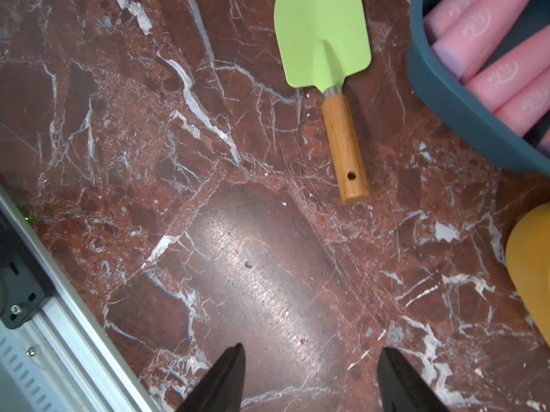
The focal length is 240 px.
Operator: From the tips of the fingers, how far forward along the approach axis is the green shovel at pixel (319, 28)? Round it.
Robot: Roughly 19 centimetres
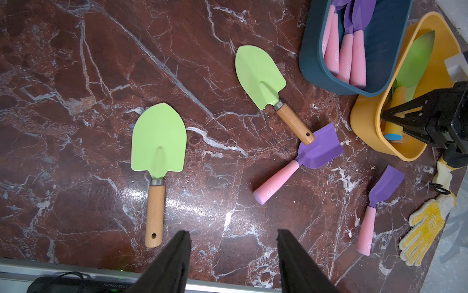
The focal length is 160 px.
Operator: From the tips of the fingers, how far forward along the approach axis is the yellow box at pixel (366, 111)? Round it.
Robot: Roughly 24 centimetres
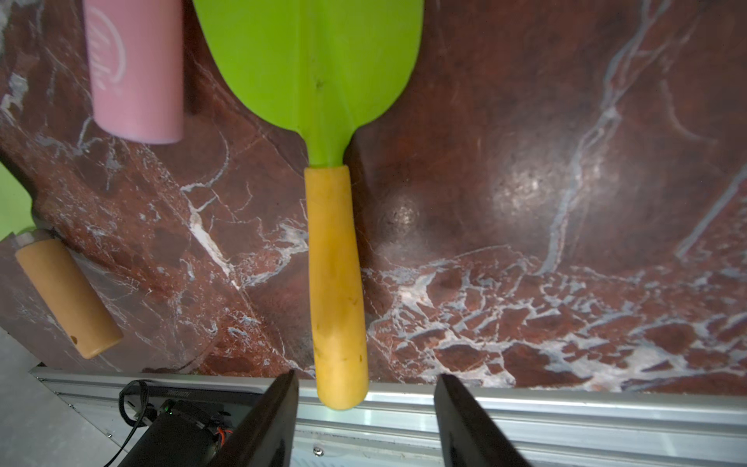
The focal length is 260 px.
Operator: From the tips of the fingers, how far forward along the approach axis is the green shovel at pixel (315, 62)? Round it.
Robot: Roughly 4 centimetres
